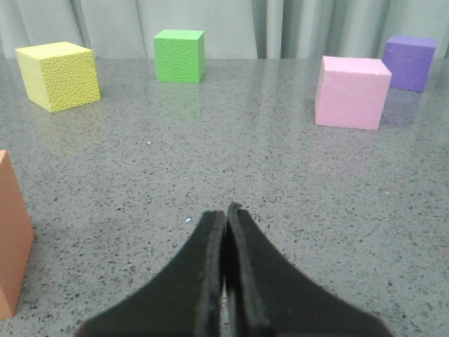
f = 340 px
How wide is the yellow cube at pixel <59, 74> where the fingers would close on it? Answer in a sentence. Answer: I'd say 9 cm.
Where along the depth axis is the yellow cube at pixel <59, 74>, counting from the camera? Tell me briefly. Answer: Roughly 37 cm from the viewpoint.
